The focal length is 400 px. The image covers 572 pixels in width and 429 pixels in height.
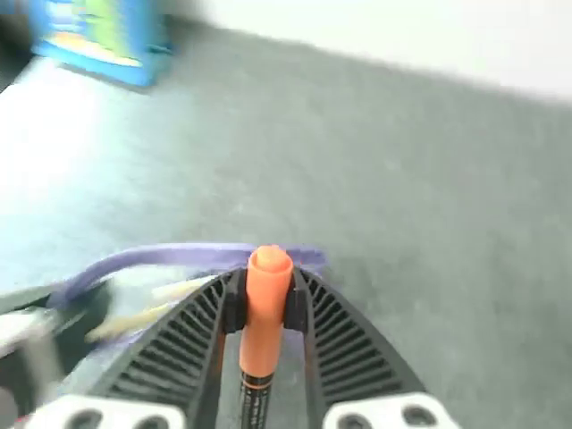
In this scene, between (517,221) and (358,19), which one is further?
(358,19)

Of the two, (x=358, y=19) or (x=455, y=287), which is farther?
(x=358, y=19)

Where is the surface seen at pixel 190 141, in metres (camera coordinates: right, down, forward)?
(-0.119, -0.092, 0.532)

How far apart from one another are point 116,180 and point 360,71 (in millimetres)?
346

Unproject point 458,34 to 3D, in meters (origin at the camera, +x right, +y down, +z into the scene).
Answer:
(0.202, -0.203, 0.465)

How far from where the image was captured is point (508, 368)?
1.104ft

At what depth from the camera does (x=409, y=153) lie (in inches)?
18.02

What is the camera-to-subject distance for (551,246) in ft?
1.238

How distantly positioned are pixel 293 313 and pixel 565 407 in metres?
0.315

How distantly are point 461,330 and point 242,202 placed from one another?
258 millimetres

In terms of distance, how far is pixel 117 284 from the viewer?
43.1 cm

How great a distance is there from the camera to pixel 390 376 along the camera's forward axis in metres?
0.088

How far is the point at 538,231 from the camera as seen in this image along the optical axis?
0.386 metres

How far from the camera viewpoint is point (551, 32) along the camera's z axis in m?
0.413

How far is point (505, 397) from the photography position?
327mm

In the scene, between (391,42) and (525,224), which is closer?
(525,224)

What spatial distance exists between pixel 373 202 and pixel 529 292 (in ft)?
0.539
